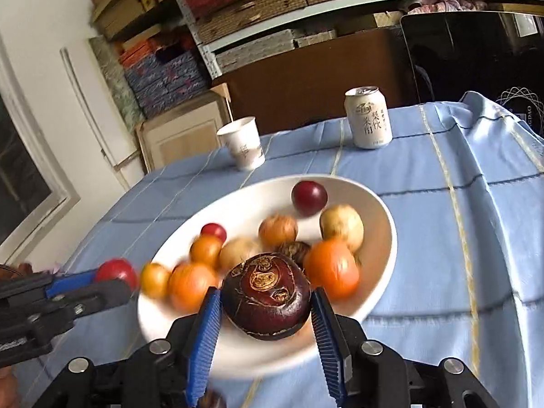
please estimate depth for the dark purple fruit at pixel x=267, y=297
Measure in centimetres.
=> around 11.2 centimetres
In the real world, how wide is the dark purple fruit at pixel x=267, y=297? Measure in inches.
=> around 1.5 inches
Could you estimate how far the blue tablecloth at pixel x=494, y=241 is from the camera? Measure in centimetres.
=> around 18.4 centimetres
